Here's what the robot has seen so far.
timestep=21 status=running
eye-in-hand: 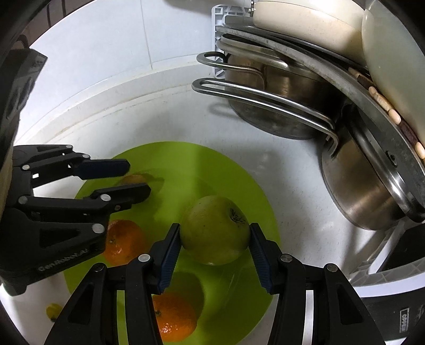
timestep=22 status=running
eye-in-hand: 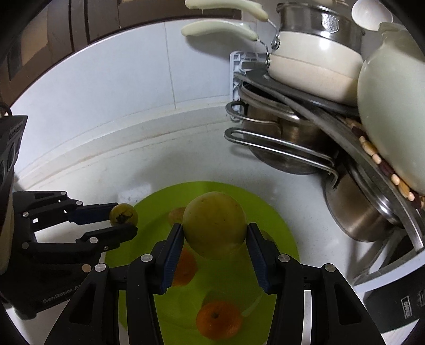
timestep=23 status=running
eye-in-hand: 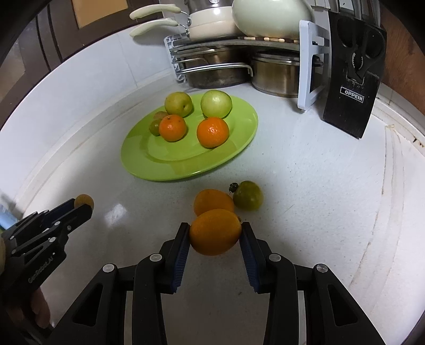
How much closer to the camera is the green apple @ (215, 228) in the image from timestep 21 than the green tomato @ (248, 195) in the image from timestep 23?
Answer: 0.050 meters
